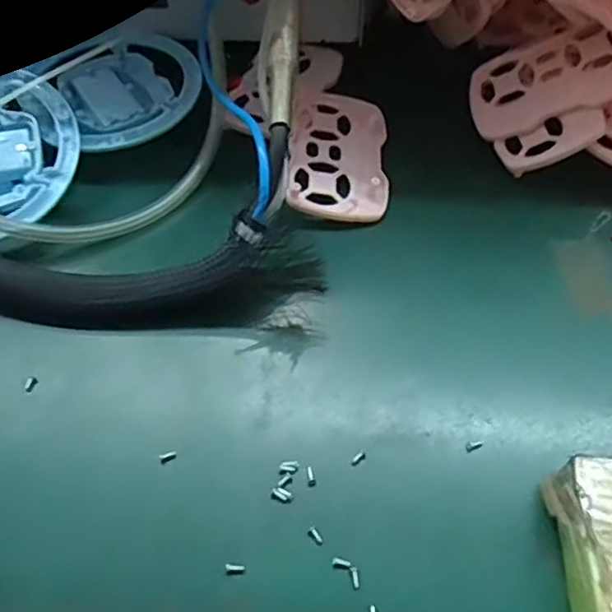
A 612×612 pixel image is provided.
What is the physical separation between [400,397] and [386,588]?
0.251ft

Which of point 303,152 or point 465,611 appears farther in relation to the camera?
point 303,152

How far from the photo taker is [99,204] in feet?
1.079

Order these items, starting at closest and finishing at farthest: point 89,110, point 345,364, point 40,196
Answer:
point 345,364 → point 40,196 → point 89,110

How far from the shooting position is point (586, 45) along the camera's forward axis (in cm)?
33.2

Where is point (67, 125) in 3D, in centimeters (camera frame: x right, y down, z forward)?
(-12.6, -9.6, 32.9)

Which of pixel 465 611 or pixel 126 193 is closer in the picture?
pixel 465 611

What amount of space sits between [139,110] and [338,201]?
130 millimetres

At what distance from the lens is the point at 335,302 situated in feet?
0.957

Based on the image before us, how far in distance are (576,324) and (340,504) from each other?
139mm

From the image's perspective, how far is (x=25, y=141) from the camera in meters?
0.331

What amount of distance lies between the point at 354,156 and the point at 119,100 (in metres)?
0.143

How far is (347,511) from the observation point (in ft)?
0.775

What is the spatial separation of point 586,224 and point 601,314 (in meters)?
0.058

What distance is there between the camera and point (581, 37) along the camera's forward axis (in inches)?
13.16

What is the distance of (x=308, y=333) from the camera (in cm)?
28.3

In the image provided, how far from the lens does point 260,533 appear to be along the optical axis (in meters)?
0.231

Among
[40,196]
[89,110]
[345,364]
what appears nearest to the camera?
[345,364]

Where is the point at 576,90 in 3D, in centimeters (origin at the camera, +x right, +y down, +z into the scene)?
(14.4, -11.4, 33.1)

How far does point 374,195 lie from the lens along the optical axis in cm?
32.8

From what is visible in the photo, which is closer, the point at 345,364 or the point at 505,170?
the point at 345,364

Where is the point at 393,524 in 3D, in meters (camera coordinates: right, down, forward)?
(0.033, 0.082, 0.234)

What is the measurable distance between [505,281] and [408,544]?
13.6 centimetres
